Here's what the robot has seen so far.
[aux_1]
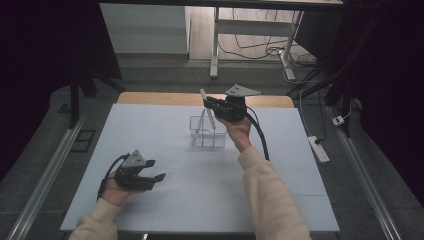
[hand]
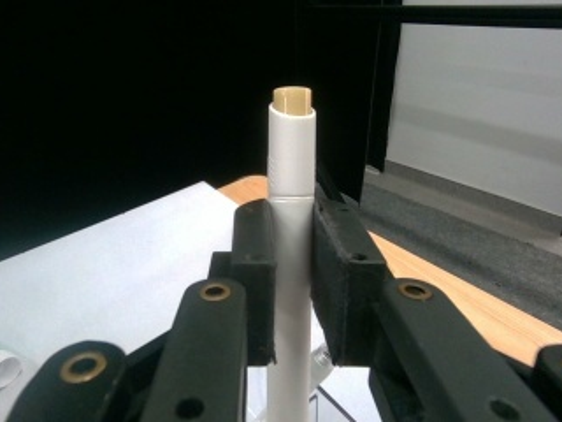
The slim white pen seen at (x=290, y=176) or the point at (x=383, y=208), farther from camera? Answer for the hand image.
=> point at (x=383, y=208)
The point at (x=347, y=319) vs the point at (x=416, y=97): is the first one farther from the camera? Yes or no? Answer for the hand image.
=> No.
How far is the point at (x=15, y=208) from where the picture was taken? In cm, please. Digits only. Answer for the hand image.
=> 77.9
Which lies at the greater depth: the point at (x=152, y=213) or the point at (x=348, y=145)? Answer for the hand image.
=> point at (x=348, y=145)
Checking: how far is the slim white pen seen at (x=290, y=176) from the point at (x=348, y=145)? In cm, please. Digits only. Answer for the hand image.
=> 127.9
